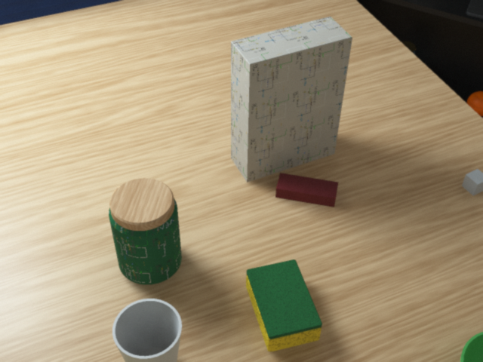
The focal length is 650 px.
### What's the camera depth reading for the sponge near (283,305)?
81.6 cm

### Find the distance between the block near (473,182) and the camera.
99.1 cm

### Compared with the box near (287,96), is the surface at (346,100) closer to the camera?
no

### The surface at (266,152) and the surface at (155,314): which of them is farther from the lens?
the surface at (266,152)

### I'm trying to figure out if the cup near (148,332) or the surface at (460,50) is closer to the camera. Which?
the cup near (148,332)

